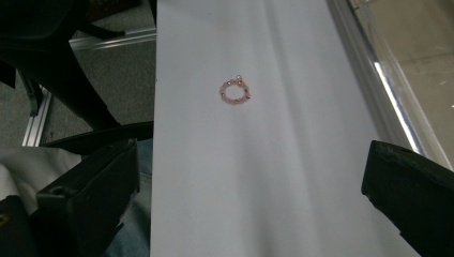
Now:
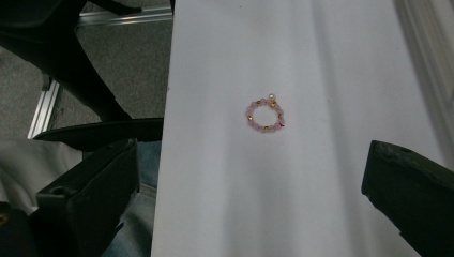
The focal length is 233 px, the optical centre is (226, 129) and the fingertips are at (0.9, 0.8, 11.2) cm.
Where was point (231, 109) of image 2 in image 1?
[207, 90]
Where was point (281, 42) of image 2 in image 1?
[243, 36]
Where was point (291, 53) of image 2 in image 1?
[252, 44]
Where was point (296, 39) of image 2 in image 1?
[254, 33]
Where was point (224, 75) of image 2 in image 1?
[200, 65]
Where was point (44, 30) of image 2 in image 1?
[50, 39]
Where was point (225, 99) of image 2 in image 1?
[202, 83]
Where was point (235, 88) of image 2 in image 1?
[209, 74]
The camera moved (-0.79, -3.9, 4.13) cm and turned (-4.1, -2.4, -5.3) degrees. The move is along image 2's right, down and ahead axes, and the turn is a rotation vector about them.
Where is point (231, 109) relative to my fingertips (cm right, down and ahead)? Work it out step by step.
Same point in image 1: (207, 90)
Lens distortion: small
Corrected for the turn = (207, 90) rotated by (4.1, 2.4, 5.3) degrees = (221, 72)
Shift in y = 72 - 109 = -37 px
Pixels from centre = 72 - 129 = -57 px
Depth = (focal length × move down - pixels from centre × move ahead) / shift = (233 × (-3.9) - (-57) × 4.13) / (-37) = (-908.7 - (-235.41)) / (-37) = -673.29 / (-37) = 18.2 cm
Right of the camera = (x - centre x) × depth / focal length = (231 - 226) × 18.2 / 233 = 0.4 cm
Down from the camera = (y - centre y) × depth / focal length = (109 - 129) × 18.2 / 233 = -1.6 cm
Offset = (right, down, depth) - fingertips = (0.4, -1.6, 18.2) - (0.9, 0.8, 11.2) = (-0.5, -2.4, 7.0) cm
Between the fingers? no
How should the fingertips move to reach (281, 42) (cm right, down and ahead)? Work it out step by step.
Same point in image 1: (243, 36)
Lens distortion: small
Corrected for the turn = (243, 36) rotated by (4.1, 2.4, 5.3) degrees = (263, 18)
Shift in y = 18 - 42 = -24 px
Pixels from centre = 18 - 129 = -111 px
Depth = (focal length × move down - pixels from centre × move ahead) / shift = (233 × (-3.9) - (-111) × 4.13) / (-24) = (-908.7 - (-458.43)) / (-24) = -450.27 / (-24) = 18.8 cm
Right of the camera = (x - centre x) × depth / focal length = (281 - 226) × 18.8 / 233 = 4.4 cm
Down from the camera = (y - centre y) × depth / focal length = (42 - 129) × 18.8 / 233 = -7.0 cm
Offset = (right, down, depth) - fingertips = (4.4, -7.0, 18.8) - (0.9, 0.8, 11.2) = (3.5, -7.8, 7.6) cm
Between the fingers? no
